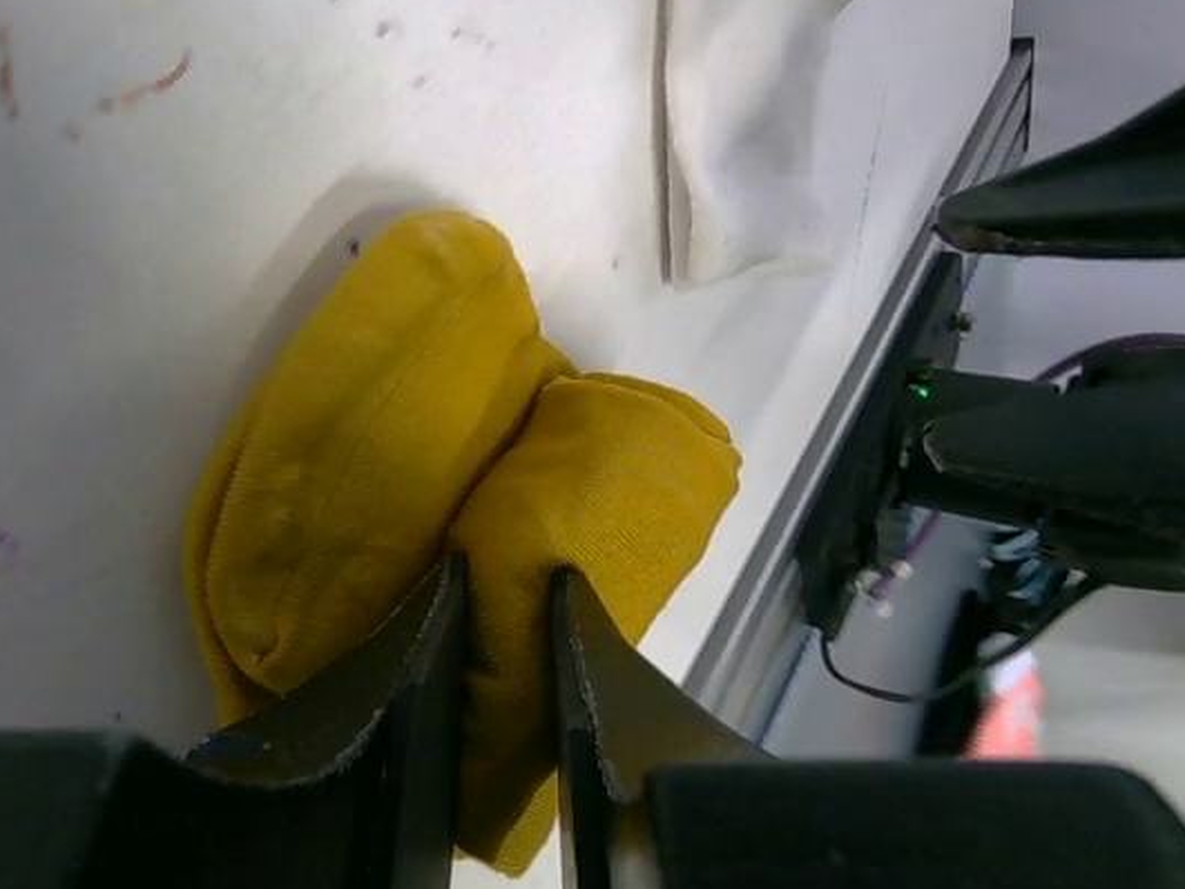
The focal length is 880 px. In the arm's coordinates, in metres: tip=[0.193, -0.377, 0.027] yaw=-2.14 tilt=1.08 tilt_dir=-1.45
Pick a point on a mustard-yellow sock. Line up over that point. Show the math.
Mustard-yellow sock: at (407, 383)
Where the gripper would land: (427, 558)
Gap right in the image: about -0.015 m
Gap up in the image: about 0.035 m
Image right, in the arm's axes = (cos(yaw), sin(yaw)) = (cos(-2.14), sin(-2.14)) = (-0.539, -0.842)
Image up, in the arm's axes = (-sin(yaw), cos(yaw)) = (0.842, -0.539)
Move = gap right * image right + gap up * image up = -0.015 * (-0.539, -0.842) + 0.035 * (0.842, -0.539) = (0.038, -0.006) m
Goal = tip + move = (0.193, -0.377) + (0.038, -0.006) = (0.231, -0.383) m
Distance to move = sqrt(0.038^2 + (-0.006)^2) = 0.038 m
Lined up to begin with (within 0.02 m)? 0.038 >= 0.02, so no
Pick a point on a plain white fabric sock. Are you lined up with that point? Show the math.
Plain white fabric sock: at (755, 3)
Where the gripper would land: (427, 558)
Gap right in the image: about 0.110 m
Gap up in the image: about 0.111 m
Image right, in the arm's axes = (cos(yaw), sin(yaw)) = (cos(-2.14), sin(-2.14)) = (-0.539, -0.842)
Image up, in the arm's axes = (-sin(yaw), cos(yaw)) = (0.842, -0.539)
Move = gap right * image right + gap up * image up = 0.110 * (-0.539, -0.842) + 0.111 * (0.842, -0.539) = (0.034, -0.152) m
Goal = tip + move = (0.193, -0.377) + (0.034, -0.152) = (0.227, -0.529) m
Distance to move = sqrt(0.034^2 + (-0.152)^2) = 0.156 m
Lined up (within 0.02 m)? 0.156 >= 0.02, so no
